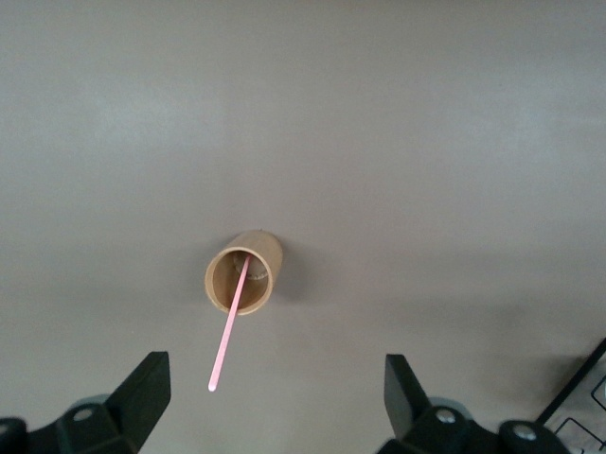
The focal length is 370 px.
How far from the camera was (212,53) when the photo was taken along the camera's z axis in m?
0.500

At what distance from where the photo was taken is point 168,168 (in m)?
0.527

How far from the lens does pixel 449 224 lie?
52.5 centimetres

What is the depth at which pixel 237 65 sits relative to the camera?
0.501m

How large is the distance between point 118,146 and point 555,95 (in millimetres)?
611

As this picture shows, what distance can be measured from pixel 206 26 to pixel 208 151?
16.9 cm

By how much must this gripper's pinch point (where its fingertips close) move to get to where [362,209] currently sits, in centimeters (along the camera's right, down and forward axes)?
(9.2, -8.7, 36.2)

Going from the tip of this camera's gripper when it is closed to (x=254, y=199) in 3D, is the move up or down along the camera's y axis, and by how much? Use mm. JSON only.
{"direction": "up", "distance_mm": 102}

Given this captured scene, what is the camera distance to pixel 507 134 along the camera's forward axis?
19.77 inches

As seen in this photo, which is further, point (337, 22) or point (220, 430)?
point (220, 430)

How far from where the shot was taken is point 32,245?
0.552 m

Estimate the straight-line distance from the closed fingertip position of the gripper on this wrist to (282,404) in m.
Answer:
0.471

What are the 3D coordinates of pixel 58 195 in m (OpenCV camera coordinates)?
(-0.367, -0.049, 0.539)

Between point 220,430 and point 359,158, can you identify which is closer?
point 359,158

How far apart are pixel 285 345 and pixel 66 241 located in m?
0.368

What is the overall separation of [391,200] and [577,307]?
0.322 m

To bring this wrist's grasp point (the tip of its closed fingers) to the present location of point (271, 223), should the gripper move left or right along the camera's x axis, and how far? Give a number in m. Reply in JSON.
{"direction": "left", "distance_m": 0.039}

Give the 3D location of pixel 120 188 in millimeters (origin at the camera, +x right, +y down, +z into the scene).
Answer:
(-270, -58, 534)

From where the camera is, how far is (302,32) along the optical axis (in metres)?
0.491

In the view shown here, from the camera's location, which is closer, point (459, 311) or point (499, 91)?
point (499, 91)

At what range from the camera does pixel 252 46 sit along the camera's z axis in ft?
1.629

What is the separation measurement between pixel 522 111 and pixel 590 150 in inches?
4.38

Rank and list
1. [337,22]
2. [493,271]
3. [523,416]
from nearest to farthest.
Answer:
[337,22], [493,271], [523,416]

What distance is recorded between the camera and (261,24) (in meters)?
0.491

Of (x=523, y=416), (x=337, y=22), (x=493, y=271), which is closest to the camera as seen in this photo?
(x=337, y=22)

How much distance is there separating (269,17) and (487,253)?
449mm

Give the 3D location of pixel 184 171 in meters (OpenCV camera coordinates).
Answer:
(-0.174, -0.082, 0.527)
